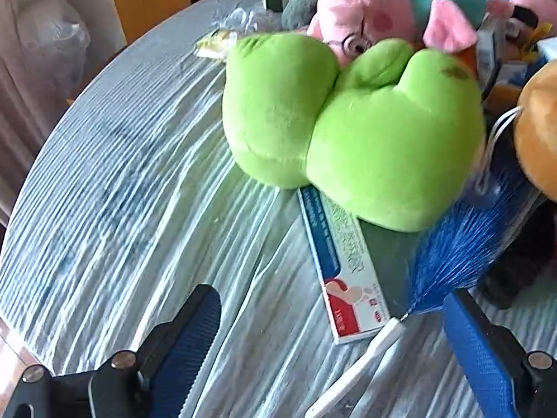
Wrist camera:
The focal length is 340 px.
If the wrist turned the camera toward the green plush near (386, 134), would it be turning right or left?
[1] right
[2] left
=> [1] right
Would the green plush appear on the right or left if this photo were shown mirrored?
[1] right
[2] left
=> [2] left
